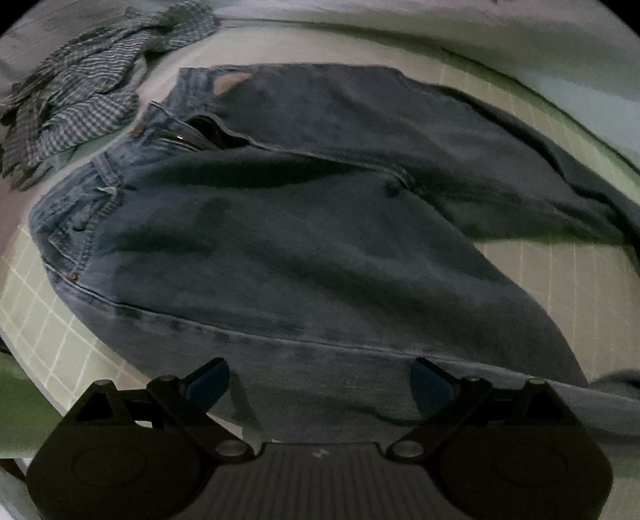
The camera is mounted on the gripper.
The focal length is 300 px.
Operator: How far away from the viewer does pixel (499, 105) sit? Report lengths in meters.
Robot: about 0.296 meters
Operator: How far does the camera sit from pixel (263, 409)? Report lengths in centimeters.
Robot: about 16.3 centimeters
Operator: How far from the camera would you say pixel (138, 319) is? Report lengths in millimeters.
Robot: about 178 millimeters
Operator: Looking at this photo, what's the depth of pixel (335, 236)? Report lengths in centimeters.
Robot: about 19.3 centimeters
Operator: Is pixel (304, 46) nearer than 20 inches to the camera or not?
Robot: yes
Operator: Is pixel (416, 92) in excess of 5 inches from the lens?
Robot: yes
